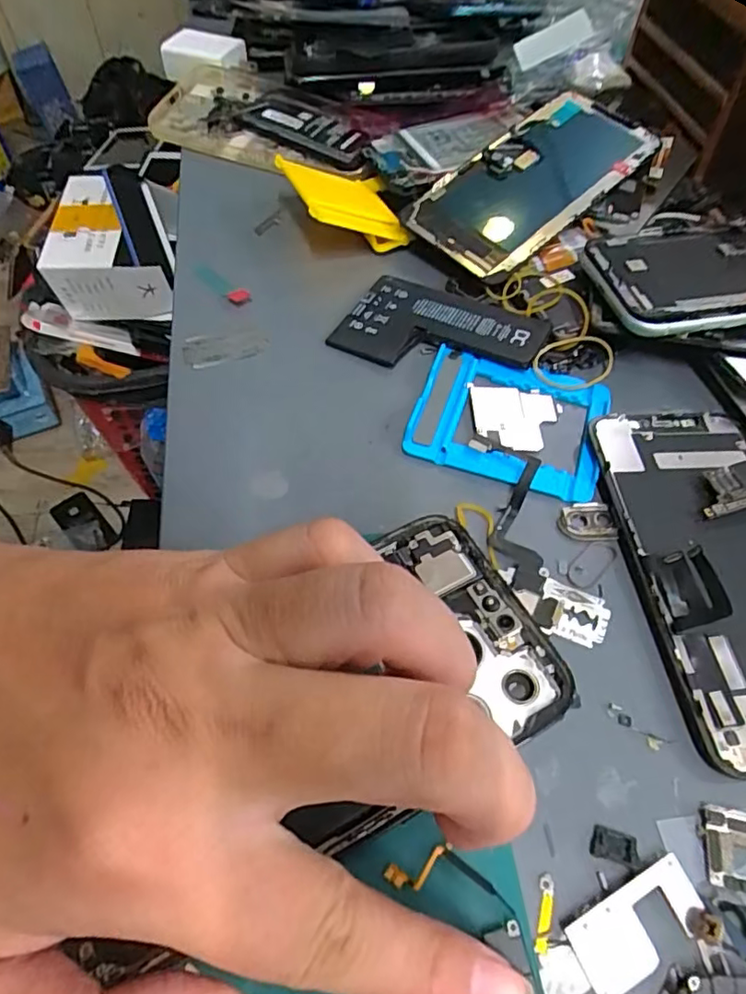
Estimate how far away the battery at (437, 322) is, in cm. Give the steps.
Edge pixels: (349, 312), (531, 364)
Physical size ≈ 9.3 cm
Size in the image = sqrt((531 - 349)^2 + (364 - 312)^2) = 189 px
Focal length ≈ 580 px
Depth = focal length * physical size / size in the image = 580 * 9.3 / 189 = 28.5 cm
